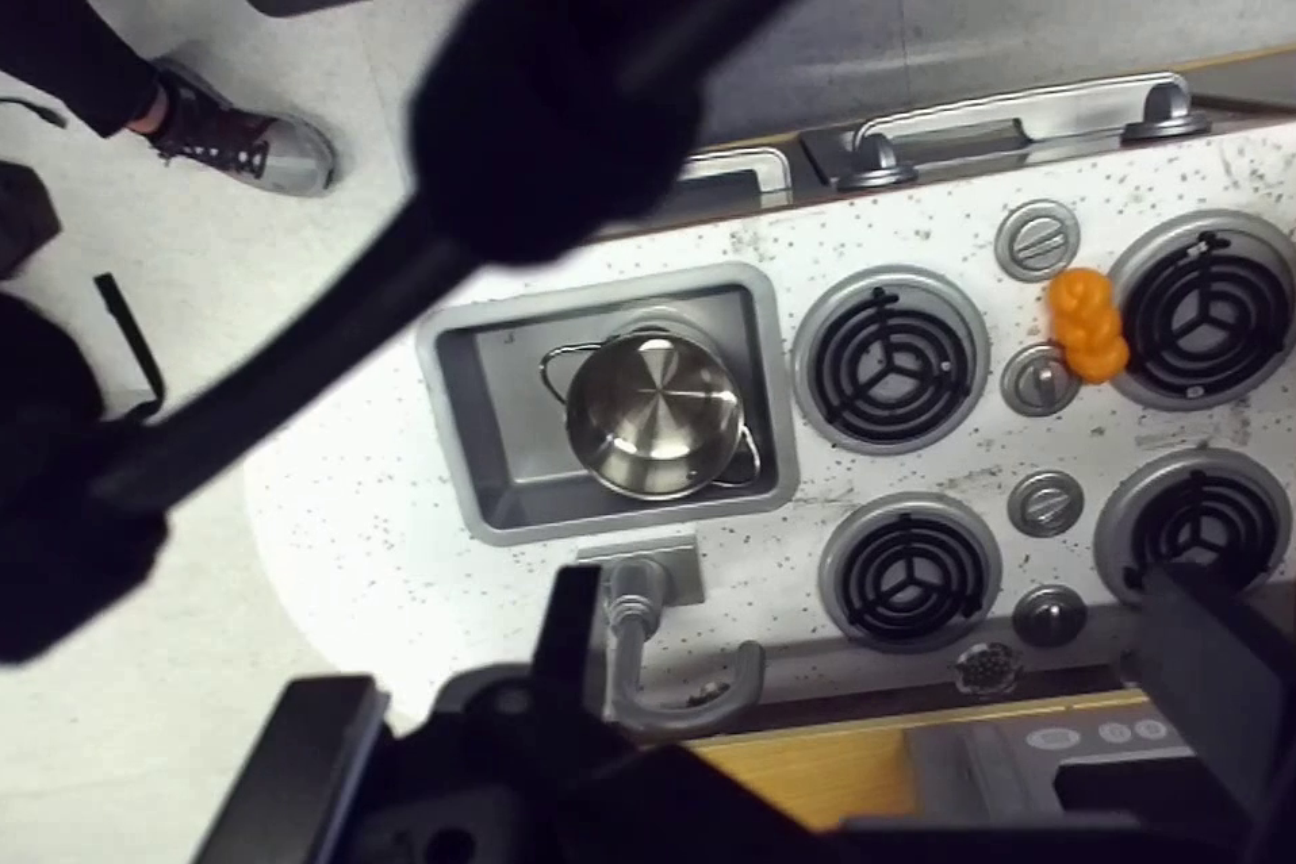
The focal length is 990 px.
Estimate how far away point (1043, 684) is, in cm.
76.3
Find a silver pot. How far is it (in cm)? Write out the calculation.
Pixel: (658, 430)
Opposite edges: (568, 435), (739, 395)
Span in the image = √((739 − 568)² + (435 − 395)²) = 176 px
Physical span ≈ 13.1 cm
Depth = focal length × physical span / span in the image = 990 × 13.1 / 176 = 73.7 cm
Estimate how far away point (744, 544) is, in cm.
74.6
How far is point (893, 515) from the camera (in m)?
0.719
